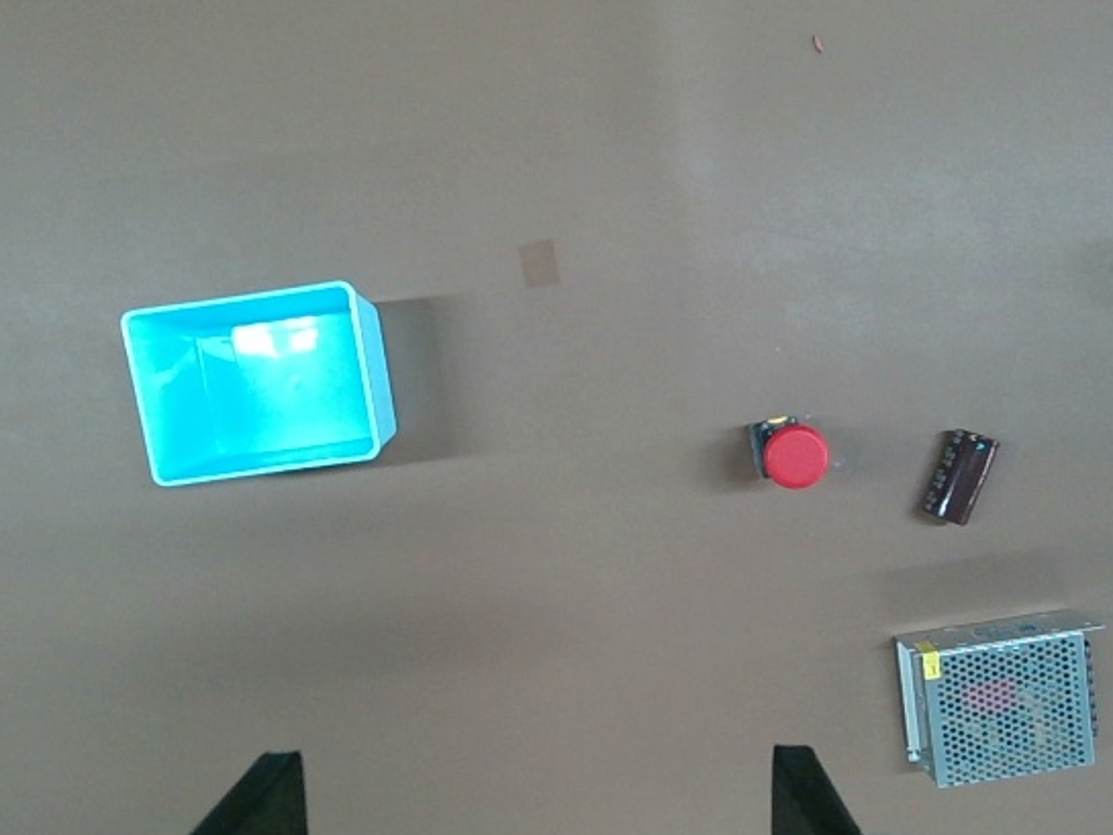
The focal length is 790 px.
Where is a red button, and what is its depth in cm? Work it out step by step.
Position in the image: (797, 458)
Endpoints: (764, 457), (828, 457)
Apparent size = 828 − 764 = 64 px
Real size ≈ 3.8 cm
Depth = focal length × real size ÷ apparent size = 790 × 3.8 ÷ 64 = 46.9 cm
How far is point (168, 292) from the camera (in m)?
0.539
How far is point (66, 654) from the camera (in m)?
0.574
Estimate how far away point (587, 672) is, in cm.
57.1
